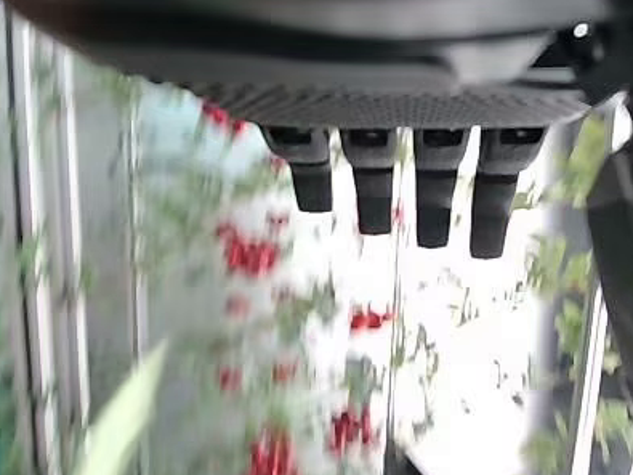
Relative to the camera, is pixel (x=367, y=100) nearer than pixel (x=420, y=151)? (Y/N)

Y.

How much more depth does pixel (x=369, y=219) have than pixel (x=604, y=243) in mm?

About 105 mm.

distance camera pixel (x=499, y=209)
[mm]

158 mm.

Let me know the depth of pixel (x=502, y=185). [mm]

It's about 147 mm away.

